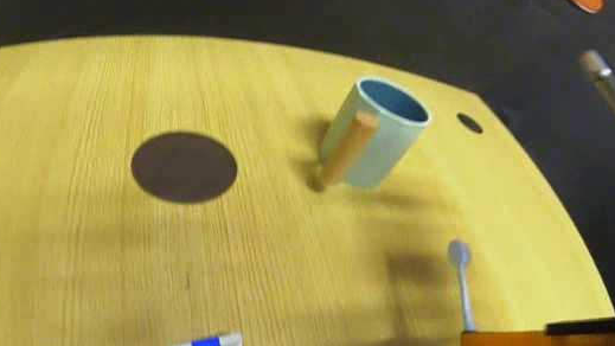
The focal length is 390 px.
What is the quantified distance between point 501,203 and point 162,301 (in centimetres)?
43.4

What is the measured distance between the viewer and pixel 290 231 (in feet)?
0.972

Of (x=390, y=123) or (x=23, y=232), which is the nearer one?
(x=23, y=232)

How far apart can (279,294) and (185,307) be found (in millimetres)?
67

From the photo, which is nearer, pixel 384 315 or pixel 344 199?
pixel 384 315

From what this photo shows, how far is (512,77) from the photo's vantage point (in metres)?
0.692

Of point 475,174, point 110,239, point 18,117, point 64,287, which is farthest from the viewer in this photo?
point 475,174

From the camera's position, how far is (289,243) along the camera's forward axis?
0.286 meters

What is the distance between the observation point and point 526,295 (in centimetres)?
35.1

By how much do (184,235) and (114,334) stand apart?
9.8 cm

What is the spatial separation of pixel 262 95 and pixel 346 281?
0.908 feet

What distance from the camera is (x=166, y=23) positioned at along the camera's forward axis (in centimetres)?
50.1

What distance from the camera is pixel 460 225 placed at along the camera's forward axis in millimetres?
384

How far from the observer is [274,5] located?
0.537 meters

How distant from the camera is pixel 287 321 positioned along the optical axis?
0.234 meters

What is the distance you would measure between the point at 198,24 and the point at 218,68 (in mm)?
121

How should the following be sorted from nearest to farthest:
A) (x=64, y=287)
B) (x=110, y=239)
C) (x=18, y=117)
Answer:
(x=64, y=287)
(x=110, y=239)
(x=18, y=117)

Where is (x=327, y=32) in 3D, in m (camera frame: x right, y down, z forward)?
(0.042, -0.274, 0.597)

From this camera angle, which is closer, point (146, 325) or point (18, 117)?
point (146, 325)

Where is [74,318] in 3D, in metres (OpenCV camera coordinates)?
(-0.145, 0.095, 0.184)

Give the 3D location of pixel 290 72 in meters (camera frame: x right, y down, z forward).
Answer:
(-0.018, -0.164, 0.520)

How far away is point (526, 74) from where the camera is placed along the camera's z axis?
2.230 feet

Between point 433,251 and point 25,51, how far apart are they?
0.601m
